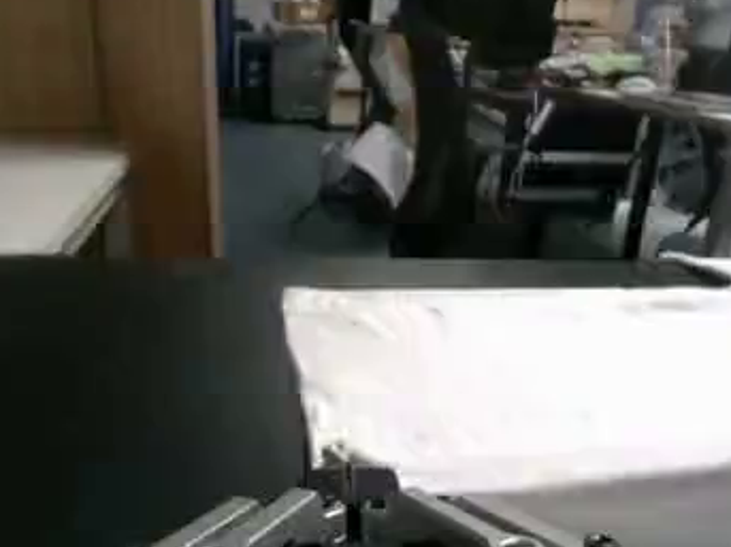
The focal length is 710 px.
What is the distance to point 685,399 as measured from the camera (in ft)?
1.332

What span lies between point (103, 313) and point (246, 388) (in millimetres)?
146

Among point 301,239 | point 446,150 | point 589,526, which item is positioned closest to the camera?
point 589,526

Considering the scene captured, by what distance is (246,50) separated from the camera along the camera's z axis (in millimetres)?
6143

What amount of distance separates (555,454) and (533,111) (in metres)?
2.034

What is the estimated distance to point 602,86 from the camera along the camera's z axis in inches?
84.75

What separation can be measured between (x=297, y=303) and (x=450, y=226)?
1219 millimetres

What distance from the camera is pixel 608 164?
382.8 centimetres

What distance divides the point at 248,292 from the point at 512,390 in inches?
8.59

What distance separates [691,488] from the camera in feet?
1.079

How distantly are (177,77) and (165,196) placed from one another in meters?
0.192

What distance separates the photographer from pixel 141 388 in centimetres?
39.2

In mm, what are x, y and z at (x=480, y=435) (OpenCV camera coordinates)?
(58, 83, 361)

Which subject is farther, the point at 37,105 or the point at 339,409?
the point at 37,105

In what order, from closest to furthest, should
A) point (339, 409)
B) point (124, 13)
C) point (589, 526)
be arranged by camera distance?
point (589, 526)
point (339, 409)
point (124, 13)

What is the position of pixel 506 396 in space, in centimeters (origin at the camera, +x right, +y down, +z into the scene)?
(7.8, 7.0, 40.0)

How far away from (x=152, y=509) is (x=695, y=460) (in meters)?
0.259

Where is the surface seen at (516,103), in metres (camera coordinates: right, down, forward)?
(0.472, -0.536, 2.291)

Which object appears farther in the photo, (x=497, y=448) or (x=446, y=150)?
(x=446, y=150)

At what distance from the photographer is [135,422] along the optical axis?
360 mm

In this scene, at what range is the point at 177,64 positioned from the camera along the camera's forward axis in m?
1.010

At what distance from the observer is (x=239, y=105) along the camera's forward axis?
20.476 ft

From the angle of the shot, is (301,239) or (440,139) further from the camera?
(301,239)
